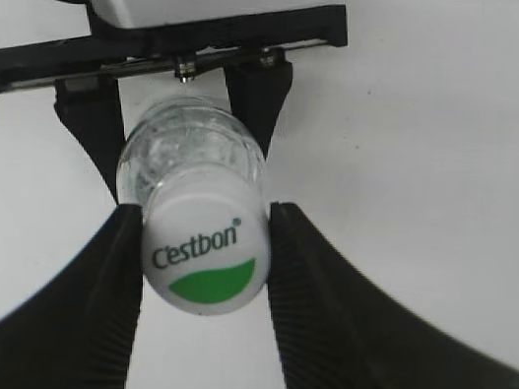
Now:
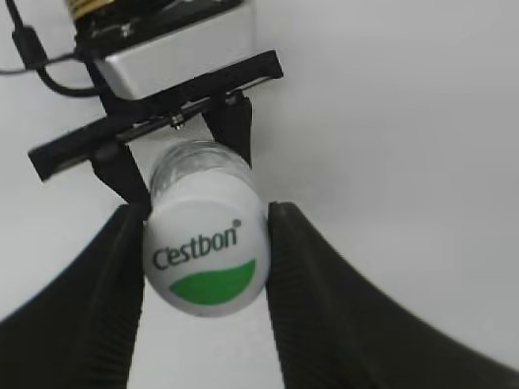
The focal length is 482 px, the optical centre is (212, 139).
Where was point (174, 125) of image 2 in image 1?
[180, 76]
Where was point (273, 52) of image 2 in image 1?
[343, 8]
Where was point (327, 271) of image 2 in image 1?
on the gripper
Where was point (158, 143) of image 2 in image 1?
[159, 86]
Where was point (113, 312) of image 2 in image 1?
on the gripper
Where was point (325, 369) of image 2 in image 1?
on the gripper
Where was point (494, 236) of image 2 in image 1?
out of view
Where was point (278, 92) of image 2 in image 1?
[328, 60]
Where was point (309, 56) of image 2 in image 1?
[382, 25]
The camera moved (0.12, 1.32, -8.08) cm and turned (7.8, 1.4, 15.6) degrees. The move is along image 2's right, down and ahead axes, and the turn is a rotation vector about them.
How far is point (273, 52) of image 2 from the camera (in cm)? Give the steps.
In image 1: (343, 8)
Lens distortion: small
With the camera's turn undone = (343, 8) rotated by (-7.8, -1.4, -15.6) degrees = (297, 49)
Disparity in x = 297 - 273 = 24 px
Pixels from centre = 297 - 212 = 85 px
Depth = (focal length * move right - pixels from centre * move ahead) / disparity = (482 * 0.12 - 85 * (-8.08)) / 24 = (57.84 - (-686.8)) / 24 = 744.64 / 24 = 31.0 cm
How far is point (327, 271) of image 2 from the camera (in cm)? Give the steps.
In image 1: it moves with the camera, so can't triangulate
Estimated depth ≈ 8.6 cm
